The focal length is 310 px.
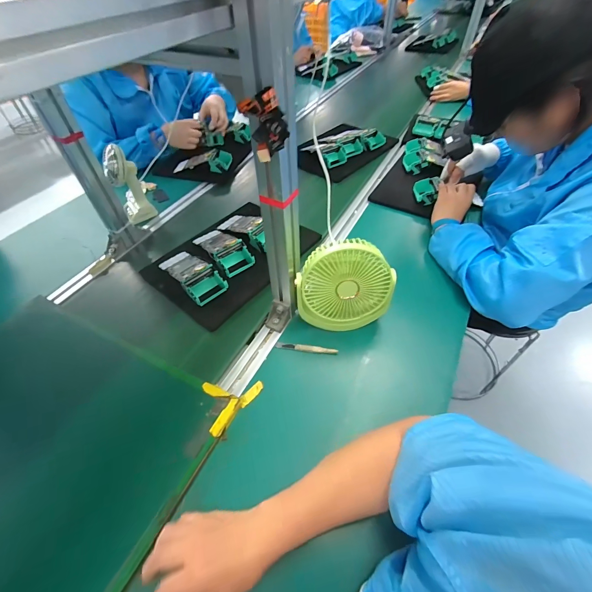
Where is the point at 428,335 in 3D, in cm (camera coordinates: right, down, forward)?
(24.3, 7.1, 56.3)

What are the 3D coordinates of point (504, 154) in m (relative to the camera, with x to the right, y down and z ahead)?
(0.553, -0.377, 0.818)

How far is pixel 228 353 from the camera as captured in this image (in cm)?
55.8

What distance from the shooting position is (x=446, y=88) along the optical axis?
133.4cm

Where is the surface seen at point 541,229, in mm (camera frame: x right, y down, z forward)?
(415, -113, 520)

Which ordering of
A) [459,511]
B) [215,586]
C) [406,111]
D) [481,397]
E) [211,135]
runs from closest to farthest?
[459,511]
[215,586]
[211,135]
[481,397]
[406,111]

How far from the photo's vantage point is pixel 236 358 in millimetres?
551

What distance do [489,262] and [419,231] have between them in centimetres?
23.6

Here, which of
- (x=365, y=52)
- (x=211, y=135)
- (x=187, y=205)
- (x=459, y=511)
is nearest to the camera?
(x=459, y=511)

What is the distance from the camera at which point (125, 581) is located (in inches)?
13.78

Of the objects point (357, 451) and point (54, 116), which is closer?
point (357, 451)

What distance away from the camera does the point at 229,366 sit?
1.773 ft

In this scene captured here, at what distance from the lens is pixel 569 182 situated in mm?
546

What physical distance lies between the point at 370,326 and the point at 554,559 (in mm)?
441

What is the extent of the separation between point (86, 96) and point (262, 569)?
1256 mm

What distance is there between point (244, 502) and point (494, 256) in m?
0.599

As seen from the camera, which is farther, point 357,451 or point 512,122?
point 512,122

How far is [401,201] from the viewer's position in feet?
2.765

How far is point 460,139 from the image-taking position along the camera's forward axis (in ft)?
2.114

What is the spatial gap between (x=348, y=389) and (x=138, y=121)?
1162 mm

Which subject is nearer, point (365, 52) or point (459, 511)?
point (459, 511)

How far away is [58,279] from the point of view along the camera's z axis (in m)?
0.695

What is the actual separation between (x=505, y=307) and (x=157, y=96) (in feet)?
4.179
